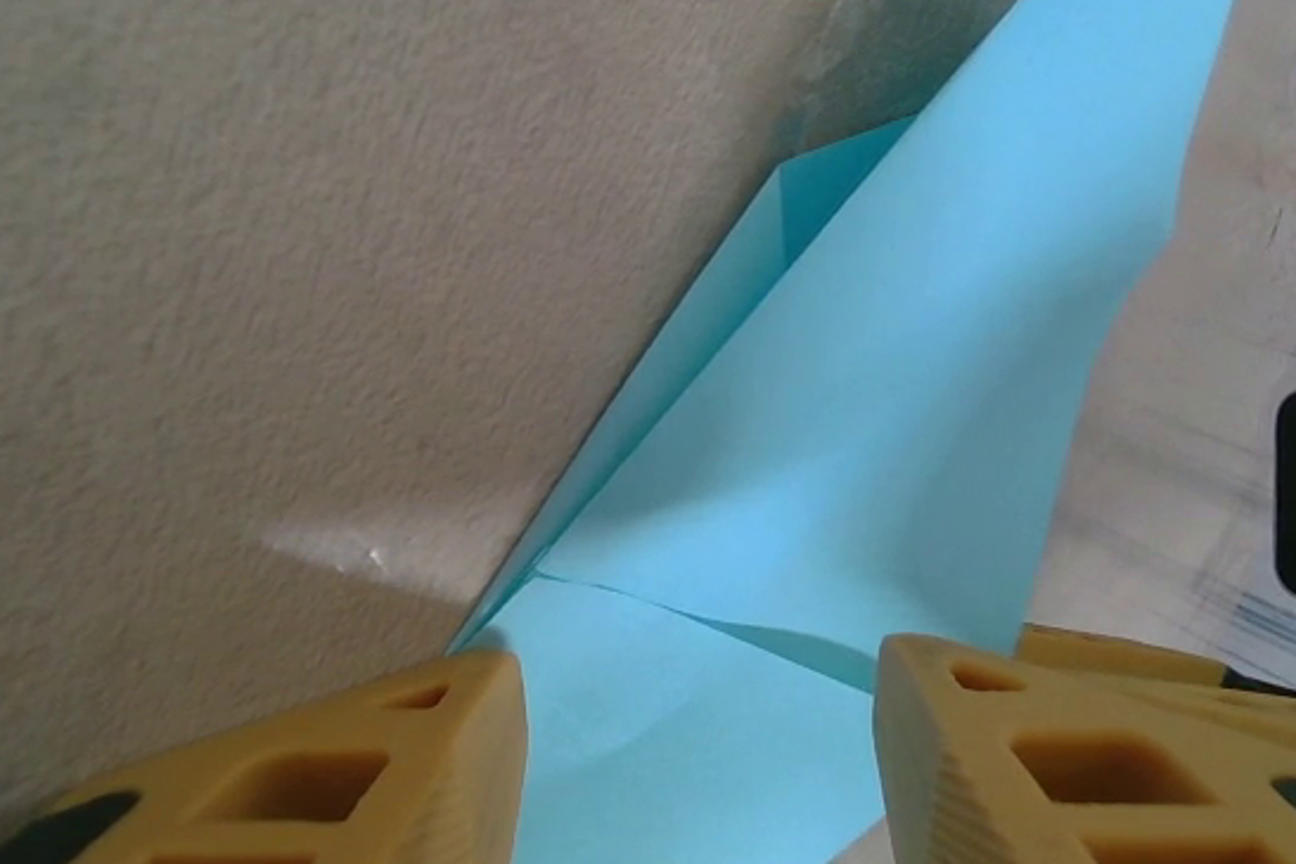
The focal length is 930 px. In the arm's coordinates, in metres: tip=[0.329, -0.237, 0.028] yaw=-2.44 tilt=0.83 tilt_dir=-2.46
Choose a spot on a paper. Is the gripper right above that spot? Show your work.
Paper: at (820, 472)
Spot straight below the gripper: (622, 629)
Offset right in the image ~ 0.031 m
Offset up in the image ~ 0.006 m
Image right, in the arm's axes = (cos(yaw), sin(yaw)) = (cos(-2.44), sin(-2.44)) = (-0.764, -0.645)
Image up, in the arm's axes = (-sin(yaw), cos(yaw)) = (0.645, -0.764)
Move = offset right * image right + offset up * image up = 0.031 * (-0.764, -0.645) + 0.006 * (0.645, -0.764) = (-0.020, -0.025) m
Goal = tip + move = (0.329, -0.237) + (-0.020, -0.025) = (0.309, -0.262) m
Distance to move = sqrt((-0.020)**2 + (-0.025)**2) = 0.032 m
Lined up (within 0.02 m)? 0.032 >= 0.02, so no
